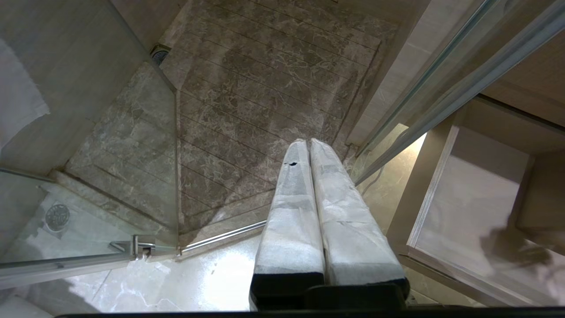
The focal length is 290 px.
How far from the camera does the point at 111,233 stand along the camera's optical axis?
0.586 m

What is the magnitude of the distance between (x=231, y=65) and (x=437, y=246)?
2.938ft

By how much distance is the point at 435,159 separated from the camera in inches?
24.69

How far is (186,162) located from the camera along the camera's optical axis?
39.00 inches

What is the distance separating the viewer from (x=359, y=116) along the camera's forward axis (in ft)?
2.748

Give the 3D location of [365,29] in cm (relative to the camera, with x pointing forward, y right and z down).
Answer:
(112.6, 32.5, -53.0)

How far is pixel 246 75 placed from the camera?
1073mm

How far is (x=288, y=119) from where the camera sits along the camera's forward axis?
102.7 centimetres

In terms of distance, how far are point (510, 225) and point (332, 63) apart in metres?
0.756

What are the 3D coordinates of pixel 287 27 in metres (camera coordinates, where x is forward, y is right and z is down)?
(1.132, 0.018, -0.543)

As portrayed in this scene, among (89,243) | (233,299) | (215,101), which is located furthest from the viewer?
(215,101)

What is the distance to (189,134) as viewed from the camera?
101.5 centimetres

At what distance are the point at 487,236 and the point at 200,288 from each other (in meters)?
0.811

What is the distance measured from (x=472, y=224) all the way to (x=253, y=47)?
0.926 m

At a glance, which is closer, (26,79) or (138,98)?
(26,79)

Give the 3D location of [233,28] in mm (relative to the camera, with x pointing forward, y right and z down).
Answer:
(1131, -195, -536)

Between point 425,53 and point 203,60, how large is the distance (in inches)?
33.13

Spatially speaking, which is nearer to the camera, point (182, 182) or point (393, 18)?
point (182, 182)

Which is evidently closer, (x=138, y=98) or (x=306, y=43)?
(x=138, y=98)

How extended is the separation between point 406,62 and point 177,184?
77.4cm

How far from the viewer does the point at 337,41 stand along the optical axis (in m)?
1.114

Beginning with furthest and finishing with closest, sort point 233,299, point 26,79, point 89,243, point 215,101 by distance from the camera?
point 215,101, point 233,299, point 89,243, point 26,79

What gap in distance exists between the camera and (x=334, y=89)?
1059mm
